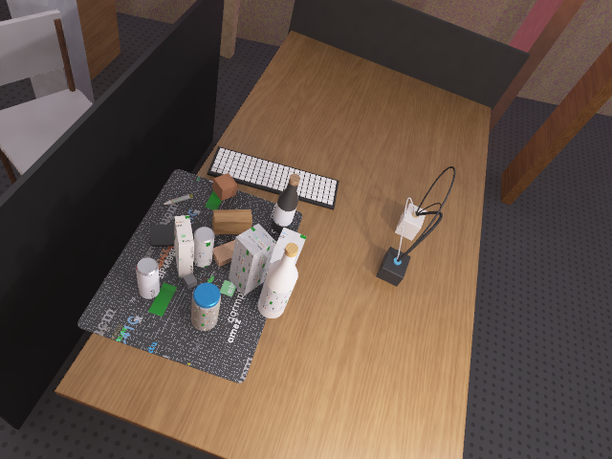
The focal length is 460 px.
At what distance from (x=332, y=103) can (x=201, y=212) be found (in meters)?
0.775

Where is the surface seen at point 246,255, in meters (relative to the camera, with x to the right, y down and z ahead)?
(-0.150, 0.066, 1.161)

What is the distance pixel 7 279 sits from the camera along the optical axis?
51.84 inches

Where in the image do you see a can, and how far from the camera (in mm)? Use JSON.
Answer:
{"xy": [147, 277], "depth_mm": 1139}

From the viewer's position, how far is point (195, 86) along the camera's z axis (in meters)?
2.197

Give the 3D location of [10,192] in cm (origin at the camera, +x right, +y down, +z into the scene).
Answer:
(-76.3, -9.5, 120.0)

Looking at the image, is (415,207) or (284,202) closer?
(284,202)

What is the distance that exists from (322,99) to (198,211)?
0.767 m

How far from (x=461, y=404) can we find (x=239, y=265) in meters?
0.709

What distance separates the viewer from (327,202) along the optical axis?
1.554 metres

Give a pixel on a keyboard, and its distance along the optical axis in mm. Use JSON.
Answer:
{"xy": [273, 177], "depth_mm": 1561}

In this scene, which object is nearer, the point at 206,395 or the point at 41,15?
the point at 206,395

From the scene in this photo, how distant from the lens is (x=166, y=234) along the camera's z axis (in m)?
1.350

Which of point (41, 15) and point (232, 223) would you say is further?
point (41, 15)

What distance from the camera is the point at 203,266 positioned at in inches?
51.75

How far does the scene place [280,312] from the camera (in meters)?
1.264

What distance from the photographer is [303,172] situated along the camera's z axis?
1604 millimetres

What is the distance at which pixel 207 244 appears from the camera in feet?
4.025

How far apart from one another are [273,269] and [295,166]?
601mm

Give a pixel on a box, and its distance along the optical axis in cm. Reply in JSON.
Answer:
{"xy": [184, 245], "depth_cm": 116.2}
